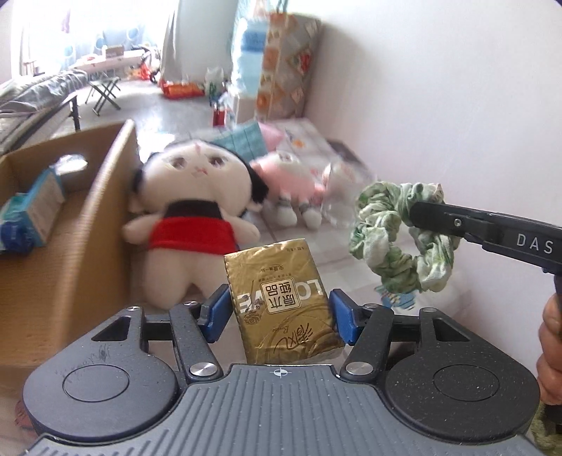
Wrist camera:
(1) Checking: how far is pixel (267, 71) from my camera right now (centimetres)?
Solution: ~88.4 centimetres.
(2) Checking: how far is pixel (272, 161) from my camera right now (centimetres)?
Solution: ~35.2 centimetres.
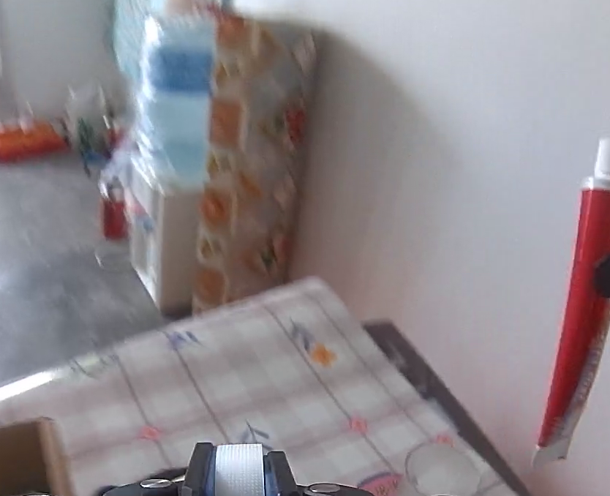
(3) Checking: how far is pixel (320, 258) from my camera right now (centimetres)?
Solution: ~114.3 centimetres.
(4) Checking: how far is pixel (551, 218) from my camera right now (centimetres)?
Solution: ~66.9 centimetres.
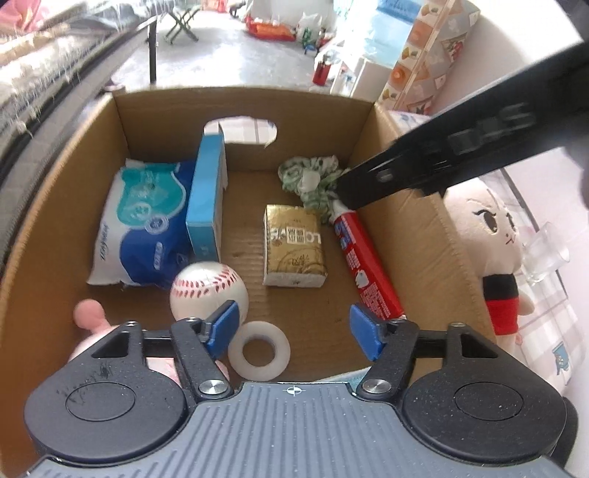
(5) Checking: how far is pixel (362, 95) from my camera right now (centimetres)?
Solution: ~100.6 centimetres.
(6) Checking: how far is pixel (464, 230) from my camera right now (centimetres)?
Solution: ~20.0 centimetres.
